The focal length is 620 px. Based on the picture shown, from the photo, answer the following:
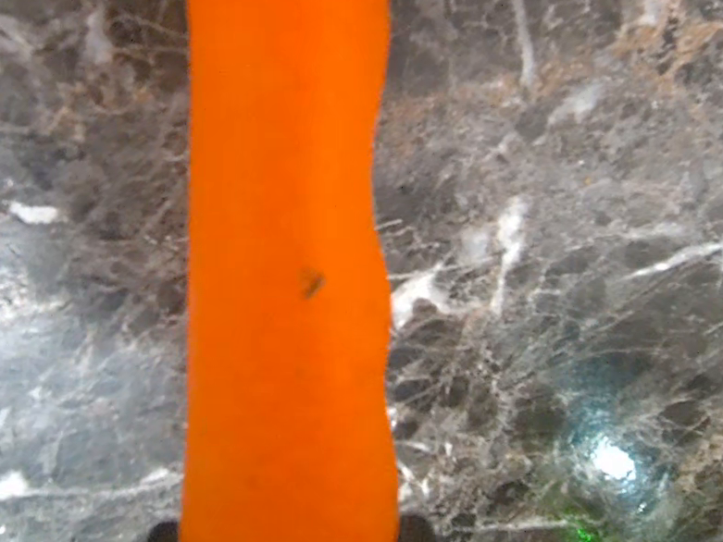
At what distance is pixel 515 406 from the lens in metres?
0.173

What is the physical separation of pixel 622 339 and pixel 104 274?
0.132 metres

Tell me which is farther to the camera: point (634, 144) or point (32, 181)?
point (634, 144)

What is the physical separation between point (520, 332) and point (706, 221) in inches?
2.16

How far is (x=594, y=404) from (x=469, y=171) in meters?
0.078

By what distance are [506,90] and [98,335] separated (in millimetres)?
99

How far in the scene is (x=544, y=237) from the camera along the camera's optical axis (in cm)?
15.4

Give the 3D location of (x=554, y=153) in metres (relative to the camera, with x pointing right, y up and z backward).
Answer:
(0.043, 0.026, -0.146)

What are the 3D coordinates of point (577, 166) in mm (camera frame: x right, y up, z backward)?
(49, 23, -149)

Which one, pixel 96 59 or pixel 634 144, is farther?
pixel 634 144

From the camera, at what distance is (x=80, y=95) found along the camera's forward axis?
10.6 cm

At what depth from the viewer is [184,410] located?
0.140 m

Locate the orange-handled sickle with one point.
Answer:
(285,126)

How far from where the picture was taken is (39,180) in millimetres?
110

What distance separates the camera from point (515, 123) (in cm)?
13.9

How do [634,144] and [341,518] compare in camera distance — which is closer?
[341,518]

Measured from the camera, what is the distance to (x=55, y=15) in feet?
0.327

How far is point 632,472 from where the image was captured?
198mm
